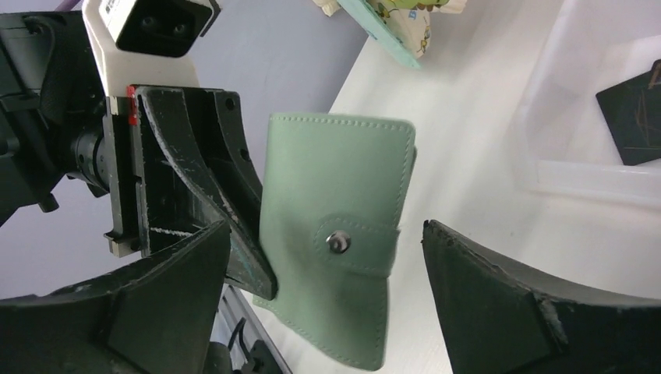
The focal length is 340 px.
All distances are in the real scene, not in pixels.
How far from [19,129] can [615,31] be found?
19.07 inches

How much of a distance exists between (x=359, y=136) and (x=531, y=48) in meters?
0.370

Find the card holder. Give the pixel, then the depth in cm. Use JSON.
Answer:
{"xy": [335, 179], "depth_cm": 14.2}

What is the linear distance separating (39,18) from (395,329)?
0.392m

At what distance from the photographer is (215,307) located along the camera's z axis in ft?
0.424

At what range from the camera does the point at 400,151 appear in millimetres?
133

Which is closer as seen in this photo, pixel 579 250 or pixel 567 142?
pixel 579 250

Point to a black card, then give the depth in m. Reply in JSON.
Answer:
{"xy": [635, 117], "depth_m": 0.278}

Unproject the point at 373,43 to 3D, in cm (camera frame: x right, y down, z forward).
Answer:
(9.5, -30.6, 70.8)

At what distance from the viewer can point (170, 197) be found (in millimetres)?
187

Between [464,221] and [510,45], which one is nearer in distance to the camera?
[464,221]

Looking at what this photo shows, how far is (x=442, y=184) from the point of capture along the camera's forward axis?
40.7 cm

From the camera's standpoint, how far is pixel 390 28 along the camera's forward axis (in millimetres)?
440

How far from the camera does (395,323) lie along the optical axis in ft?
1.222

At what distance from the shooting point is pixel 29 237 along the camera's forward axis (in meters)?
0.549

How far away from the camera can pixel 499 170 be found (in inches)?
14.06

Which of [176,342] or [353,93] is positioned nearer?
[176,342]

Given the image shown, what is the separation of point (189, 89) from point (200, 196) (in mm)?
67

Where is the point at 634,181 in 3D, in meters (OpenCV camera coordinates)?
(0.211, -0.004, 0.230)
